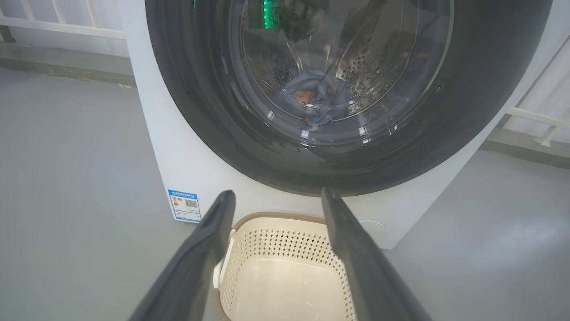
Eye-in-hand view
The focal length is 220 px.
- How far does the point at [150, 31] lie from the point of view of this shot? Reply in plain English.
- The point at [150, 31] sits 26.2 cm from the camera.
- Tell me which of the point at [64, 97] and the point at [280, 90] sits nearer to the lens. Reply in plain English.
- Between the point at [280, 90] and the point at [64, 97], the nearer to the camera turns out to be the point at [280, 90].
- Where in the image do you see the clothes, and how far from the camera (in cm)?
- [312, 98], 41.4 cm
